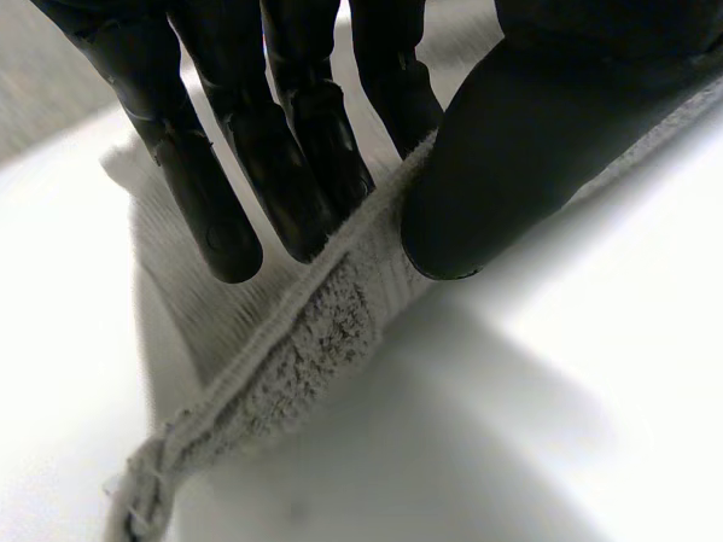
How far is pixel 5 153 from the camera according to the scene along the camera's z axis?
21.34 inches

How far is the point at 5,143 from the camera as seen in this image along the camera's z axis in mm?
538

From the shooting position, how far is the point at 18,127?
538mm

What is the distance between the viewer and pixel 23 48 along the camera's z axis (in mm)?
510

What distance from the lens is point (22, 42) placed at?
508mm

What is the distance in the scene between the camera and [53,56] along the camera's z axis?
52.6 centimetres

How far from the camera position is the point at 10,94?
522 millimetres
